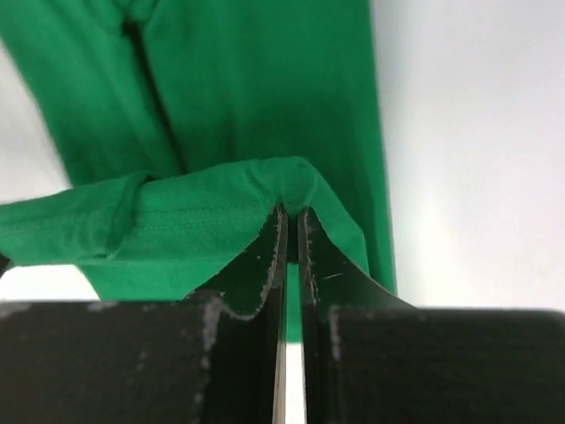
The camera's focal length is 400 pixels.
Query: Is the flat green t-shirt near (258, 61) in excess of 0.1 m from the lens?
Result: yes
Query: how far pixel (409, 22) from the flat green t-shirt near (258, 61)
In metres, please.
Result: 0.070 m
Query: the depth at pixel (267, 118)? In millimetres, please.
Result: 202 mm
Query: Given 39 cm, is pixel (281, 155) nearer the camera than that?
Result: yes
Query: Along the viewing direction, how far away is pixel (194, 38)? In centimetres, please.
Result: 20.0 cm
